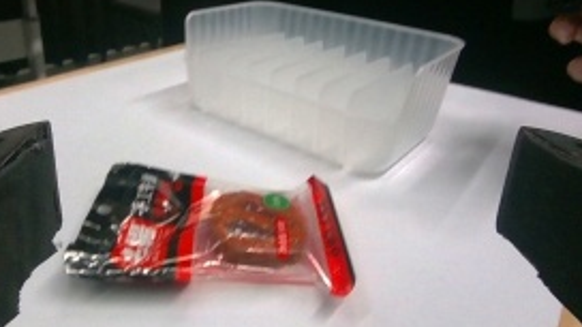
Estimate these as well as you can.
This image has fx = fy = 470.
- Can you estimate how wide the container actually is (inches)? Round it. Tell me briefly.
- Something like 9 in.
- Can you see whether the packet or the container is farther from the camera? Tell me briefly.
- Probably the container.
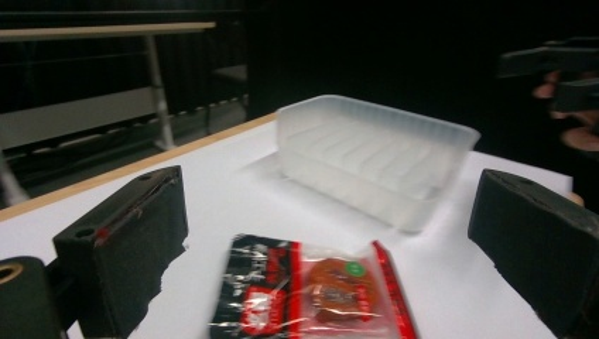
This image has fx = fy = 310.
- Can you see whether the packet or the container is farther from the camera? Tell me briefly.
- Probably the container.
